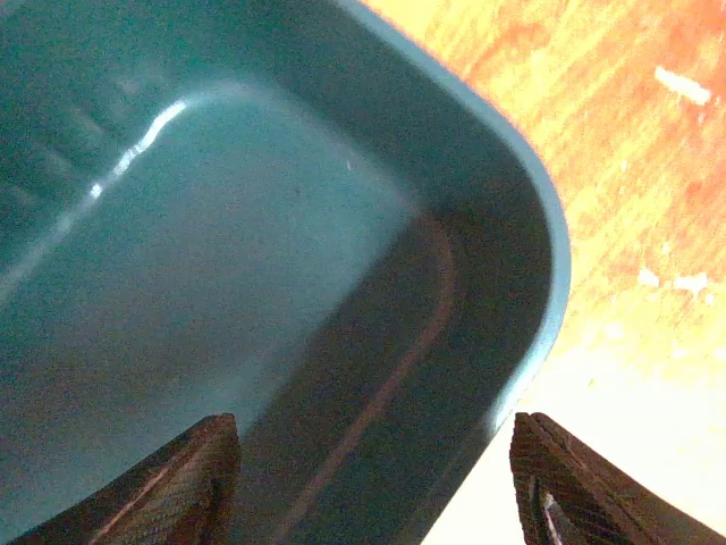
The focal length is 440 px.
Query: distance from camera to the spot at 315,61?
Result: roughly 14.4 cm
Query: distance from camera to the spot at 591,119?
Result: roughly 19.1 cm
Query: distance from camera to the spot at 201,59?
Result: roughly 15.6 cm
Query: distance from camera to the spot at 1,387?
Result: roughly 15.3 cm
